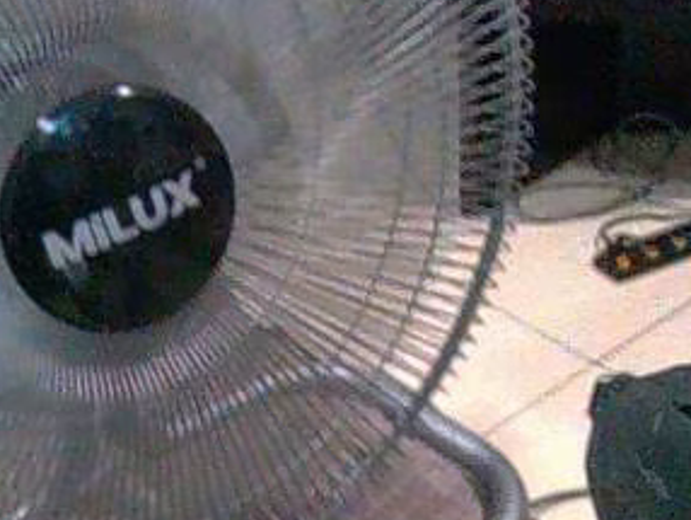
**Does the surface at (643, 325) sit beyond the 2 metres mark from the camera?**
No

